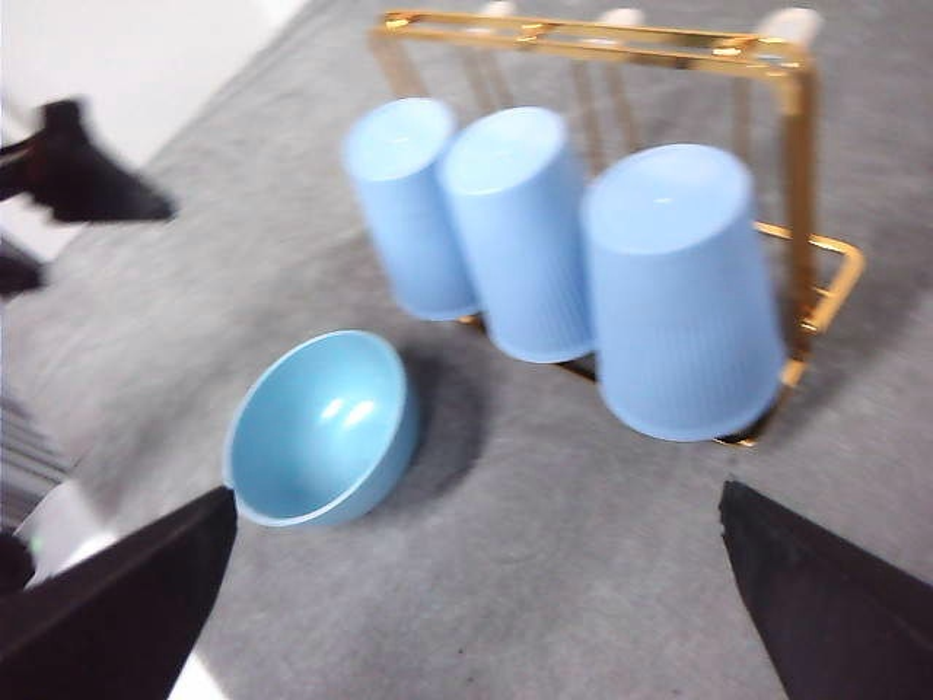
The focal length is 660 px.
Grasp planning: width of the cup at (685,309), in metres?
0.067 metres
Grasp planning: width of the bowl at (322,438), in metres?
0.119 metres
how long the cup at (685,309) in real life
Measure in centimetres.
12.4 centimetres
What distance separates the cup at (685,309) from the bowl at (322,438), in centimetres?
26.2 centimetres
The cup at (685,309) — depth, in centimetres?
23.9 centimetres
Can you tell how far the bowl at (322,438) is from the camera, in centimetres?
42.1 centimetres
